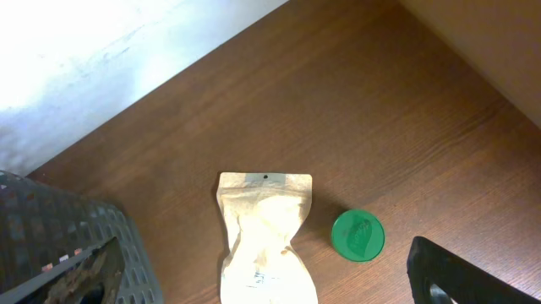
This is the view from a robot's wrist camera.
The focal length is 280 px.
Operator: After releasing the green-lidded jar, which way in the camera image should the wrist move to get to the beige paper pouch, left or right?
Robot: left
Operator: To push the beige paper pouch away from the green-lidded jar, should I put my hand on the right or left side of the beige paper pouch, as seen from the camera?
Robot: right
